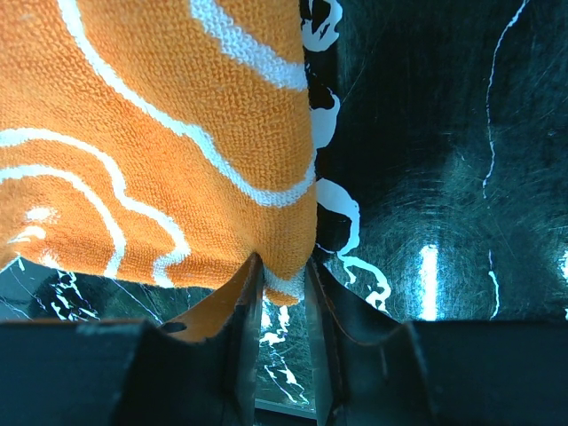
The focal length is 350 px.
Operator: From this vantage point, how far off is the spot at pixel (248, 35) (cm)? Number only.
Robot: 8.6
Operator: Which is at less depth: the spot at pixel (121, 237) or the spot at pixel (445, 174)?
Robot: spot at pixel (445, 174)
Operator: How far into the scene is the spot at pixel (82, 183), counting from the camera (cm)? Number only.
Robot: 14.4
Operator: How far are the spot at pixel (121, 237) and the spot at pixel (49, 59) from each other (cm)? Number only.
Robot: 7.8
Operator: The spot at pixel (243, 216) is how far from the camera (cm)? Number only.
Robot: 12.3
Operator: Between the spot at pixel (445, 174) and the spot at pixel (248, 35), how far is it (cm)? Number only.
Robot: 7.2
